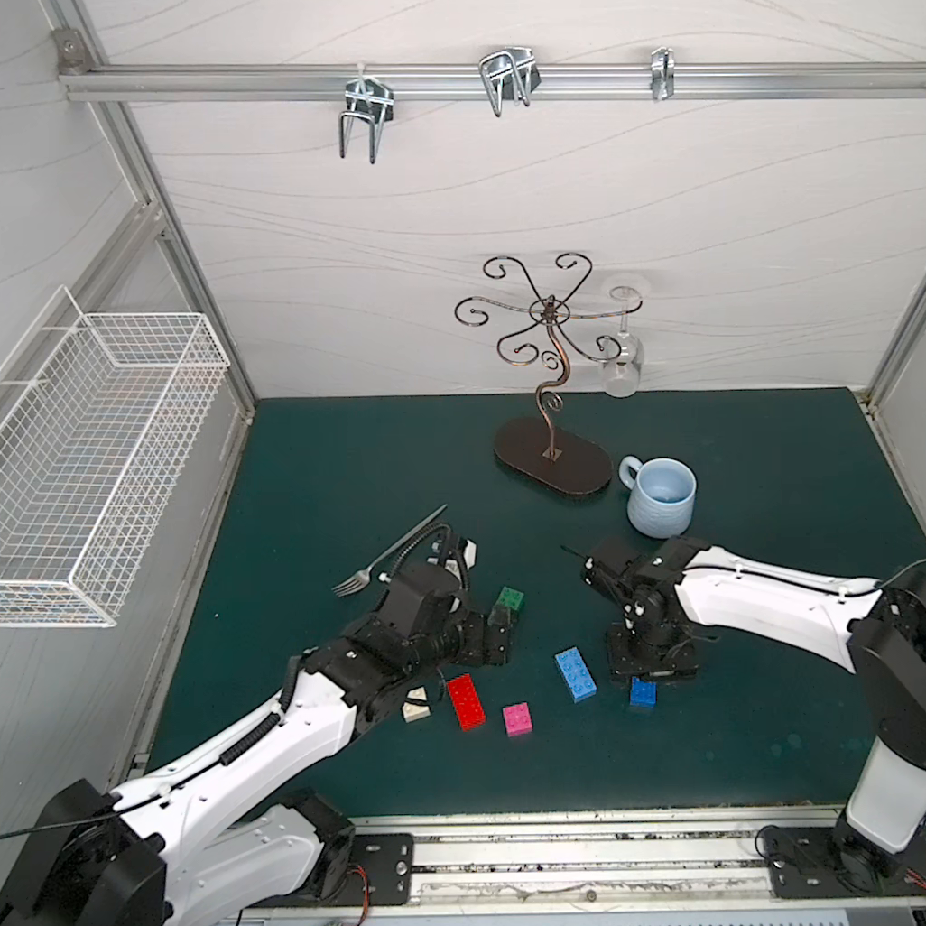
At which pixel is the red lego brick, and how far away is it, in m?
(471, 714), 0.851 m
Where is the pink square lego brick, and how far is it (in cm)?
(517, 717), 85.0 cm
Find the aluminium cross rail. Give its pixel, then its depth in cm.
(477, 79), 68.5 cm
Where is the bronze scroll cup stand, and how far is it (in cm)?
(541, 456), 113.0 cm
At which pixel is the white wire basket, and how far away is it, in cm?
(33, 507), 68.8 cm
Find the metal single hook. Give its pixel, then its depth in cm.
(662, 80), 79.7 cm
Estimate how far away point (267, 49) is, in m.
0.811
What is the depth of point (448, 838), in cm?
78.8
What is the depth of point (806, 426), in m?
1.218
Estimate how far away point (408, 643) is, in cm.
62.9
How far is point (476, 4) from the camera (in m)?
0.776
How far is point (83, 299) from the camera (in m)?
0.783
